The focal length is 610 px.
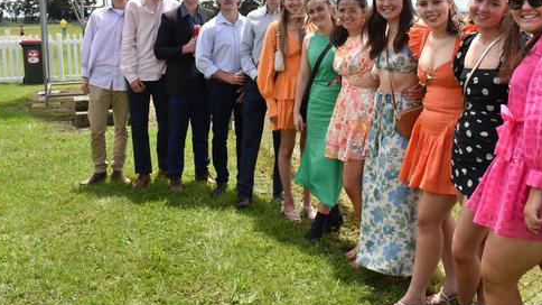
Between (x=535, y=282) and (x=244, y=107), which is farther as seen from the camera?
(x=244, y=107)

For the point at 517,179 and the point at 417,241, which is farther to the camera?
the point at 417,241

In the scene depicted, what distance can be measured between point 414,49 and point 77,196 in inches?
134

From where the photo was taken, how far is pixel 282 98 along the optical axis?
469 centimetres

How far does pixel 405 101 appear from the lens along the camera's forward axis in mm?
3396

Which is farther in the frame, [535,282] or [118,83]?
[118,83]

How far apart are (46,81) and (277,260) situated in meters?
8.14

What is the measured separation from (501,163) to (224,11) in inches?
136

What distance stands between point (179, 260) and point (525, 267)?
239cm

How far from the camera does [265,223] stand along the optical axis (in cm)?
481

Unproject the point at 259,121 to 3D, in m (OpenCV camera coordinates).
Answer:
(-0.10, -0.26, 5.15)

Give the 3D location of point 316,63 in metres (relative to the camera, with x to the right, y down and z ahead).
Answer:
(0.32, -0.63, 4.28)

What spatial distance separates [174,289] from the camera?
12.0 ft

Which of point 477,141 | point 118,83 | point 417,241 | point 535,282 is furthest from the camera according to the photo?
point 118,83

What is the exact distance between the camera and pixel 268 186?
5.99 metres

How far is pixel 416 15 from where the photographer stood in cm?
346

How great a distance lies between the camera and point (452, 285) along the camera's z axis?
11.4 feet

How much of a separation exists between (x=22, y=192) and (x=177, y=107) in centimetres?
164

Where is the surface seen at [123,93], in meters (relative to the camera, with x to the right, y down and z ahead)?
(-1.40, -0.56, 5.79)

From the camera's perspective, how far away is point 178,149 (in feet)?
18.2

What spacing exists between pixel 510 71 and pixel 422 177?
0.88 meters

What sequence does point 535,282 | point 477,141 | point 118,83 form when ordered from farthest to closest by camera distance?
1. point 118,83
2. point 535,282
3. point 477,141

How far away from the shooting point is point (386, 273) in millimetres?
3602
